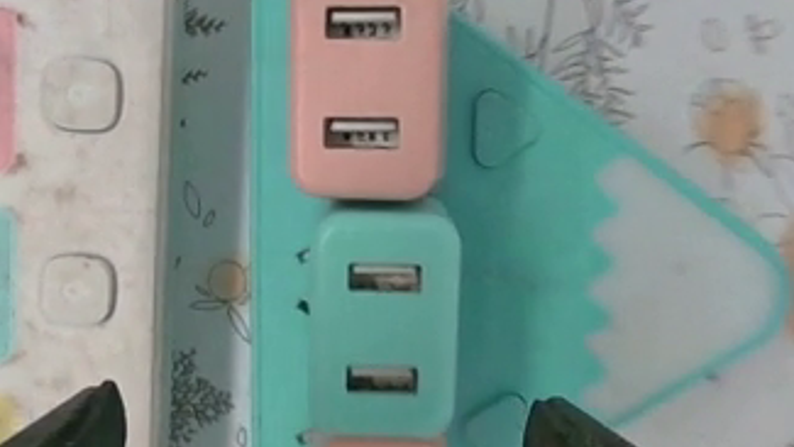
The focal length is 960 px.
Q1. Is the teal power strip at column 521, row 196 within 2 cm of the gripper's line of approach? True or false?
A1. False

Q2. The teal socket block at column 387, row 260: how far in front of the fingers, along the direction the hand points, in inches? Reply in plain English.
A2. The fingertips would come level with the teal socket block at column 387, row 260 after a forward move of 1.1 in.

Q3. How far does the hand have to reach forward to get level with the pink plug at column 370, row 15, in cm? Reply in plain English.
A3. The along-axis distance from the fingertips to the pink plug at column 370, row 15 works out to 5.4 cm.

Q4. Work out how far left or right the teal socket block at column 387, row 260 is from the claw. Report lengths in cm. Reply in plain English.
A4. With respect to the gripper tips, the lateral displacement of the teal socket block at column 387, row 260 is 1.0 cm right.

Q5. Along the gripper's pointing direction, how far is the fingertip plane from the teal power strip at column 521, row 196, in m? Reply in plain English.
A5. Only counting the approach direction, the teal power strip at column 521, row 196 is forward of the fingertip plane by 0.065 m.

